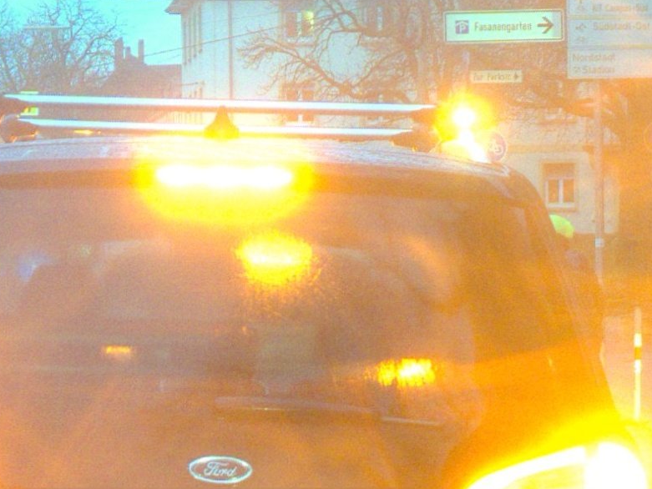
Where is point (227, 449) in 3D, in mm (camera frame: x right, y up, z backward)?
(-177, -367, -5152)

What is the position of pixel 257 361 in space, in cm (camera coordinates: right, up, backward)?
(-12, -21, -519)

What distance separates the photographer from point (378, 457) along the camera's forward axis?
512cm

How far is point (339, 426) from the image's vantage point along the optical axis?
17.0ft

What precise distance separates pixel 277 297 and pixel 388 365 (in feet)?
0.83

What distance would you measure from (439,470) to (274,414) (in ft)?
1.04

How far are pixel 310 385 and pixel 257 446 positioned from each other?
165 millimetres

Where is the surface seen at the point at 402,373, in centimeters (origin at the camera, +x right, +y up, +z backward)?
(14, -23, -519)

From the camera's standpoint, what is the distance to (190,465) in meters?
5.18

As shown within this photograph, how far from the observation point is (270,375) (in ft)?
17.0

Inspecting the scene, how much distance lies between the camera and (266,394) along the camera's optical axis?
17.2ft

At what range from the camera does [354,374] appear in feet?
17.0

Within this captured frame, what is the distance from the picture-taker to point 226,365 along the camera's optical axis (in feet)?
17.0

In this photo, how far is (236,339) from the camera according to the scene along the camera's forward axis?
17.2 feet

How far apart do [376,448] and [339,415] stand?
11 centimetres

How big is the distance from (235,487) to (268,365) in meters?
0.23

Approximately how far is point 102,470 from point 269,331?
39 centimetres

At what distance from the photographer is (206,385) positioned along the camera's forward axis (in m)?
5.21
